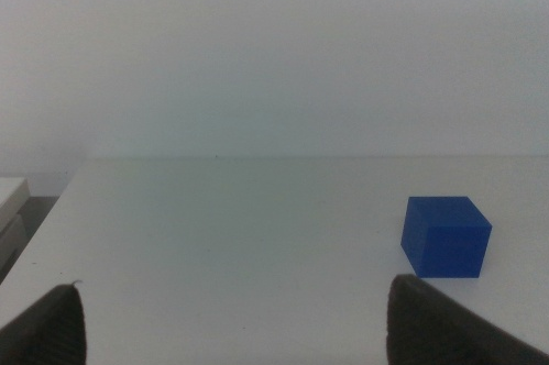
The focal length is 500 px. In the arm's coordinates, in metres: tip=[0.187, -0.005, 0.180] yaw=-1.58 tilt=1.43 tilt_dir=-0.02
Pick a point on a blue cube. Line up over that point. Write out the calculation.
Blue cube: at (446, 236)
Spot straight below the gripper: below the picture
Offset right in the picture ≈ 0.177 m
Offset up in the picture ≈ 0.236 m
Picture right, in the arm's axes = (cos(yaw), sin(yaw)) = (cos(-1.58), sin(-1.58)) = (-0.009, -1.000)
Picture up, in the arm's axes = (-sin(yaw), cos(yaw)) = (1.000, -0.009)
Move = offset right · picture right + offset up · picture up = 0.177 · (-0.009, -1.000) + 0.236 · (1.000, -0.009) = (0.234, -0.179) m
New position = tip + move = (0.187, -0.005) + (0.234, -0.179) = (0.421, -0.184) m
Distance to move = √(0.234² + (-0.179)²) = 0.295 m
Lined up already (within 0.02 m)? 0.295 ≥ 0.02, so no
